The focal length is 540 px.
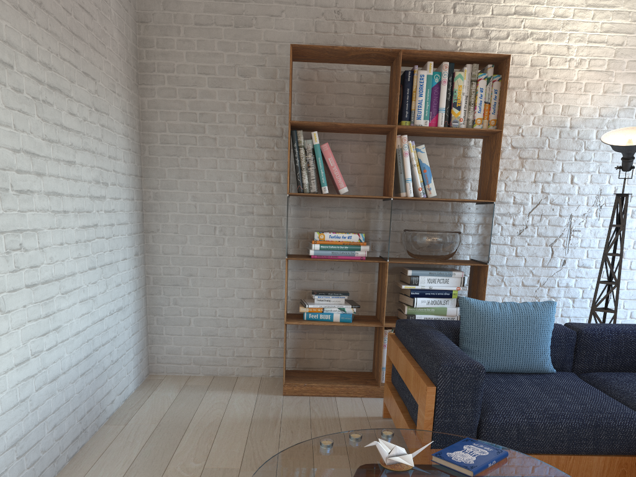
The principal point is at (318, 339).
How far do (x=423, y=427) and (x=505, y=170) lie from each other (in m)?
2.33

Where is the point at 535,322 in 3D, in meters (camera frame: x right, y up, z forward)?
(1.14, 0.09, 2.86)

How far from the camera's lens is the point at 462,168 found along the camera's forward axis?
3776 millimetres

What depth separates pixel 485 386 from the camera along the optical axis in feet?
8.74

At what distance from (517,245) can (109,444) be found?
9.89 feet

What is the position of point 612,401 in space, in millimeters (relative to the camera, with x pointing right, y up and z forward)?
(1370, -289, 2518)

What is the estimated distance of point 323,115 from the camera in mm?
3668

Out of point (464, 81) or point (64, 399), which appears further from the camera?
point (464, 81)

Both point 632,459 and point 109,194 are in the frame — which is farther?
point 109,194

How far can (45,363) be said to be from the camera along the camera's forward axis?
2347mm

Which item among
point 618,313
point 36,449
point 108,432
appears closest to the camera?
point 36,449

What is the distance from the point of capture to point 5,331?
79.6 inches

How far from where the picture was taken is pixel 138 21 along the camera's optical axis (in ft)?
11.5

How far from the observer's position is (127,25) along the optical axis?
130 inches

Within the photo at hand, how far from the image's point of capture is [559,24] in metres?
3.59

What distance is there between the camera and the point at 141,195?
12.2 feet

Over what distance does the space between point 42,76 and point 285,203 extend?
1.79 meters

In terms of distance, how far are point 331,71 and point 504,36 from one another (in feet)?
3.84

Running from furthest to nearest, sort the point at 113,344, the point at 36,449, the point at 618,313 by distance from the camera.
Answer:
the point at 618,313 > the point at 113,344 > the point at 36,449

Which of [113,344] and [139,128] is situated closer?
[113,344]

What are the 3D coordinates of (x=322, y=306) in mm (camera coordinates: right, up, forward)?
(31, 219, 3608)

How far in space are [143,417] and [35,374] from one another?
1.02m

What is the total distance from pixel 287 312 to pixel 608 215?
241 centimetres
